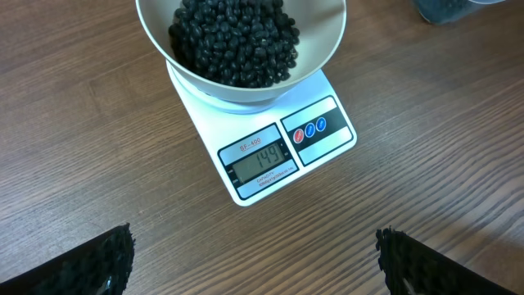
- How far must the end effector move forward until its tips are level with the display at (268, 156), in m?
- Estimated 0.170 m.
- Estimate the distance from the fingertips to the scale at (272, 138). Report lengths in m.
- The gap is 0.184 m.
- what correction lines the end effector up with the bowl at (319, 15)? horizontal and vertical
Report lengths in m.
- 0.054 m right and 0.075 m up, then it's aligned.
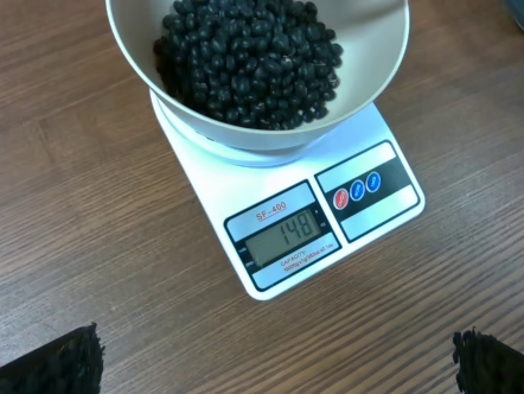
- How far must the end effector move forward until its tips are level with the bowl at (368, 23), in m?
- Estimated 0.217 m.
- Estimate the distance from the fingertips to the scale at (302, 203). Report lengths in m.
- The gap is 0.185 m.
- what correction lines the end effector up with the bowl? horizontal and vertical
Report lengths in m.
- 0.053 m right and 0.074 m up, then it's aligned.
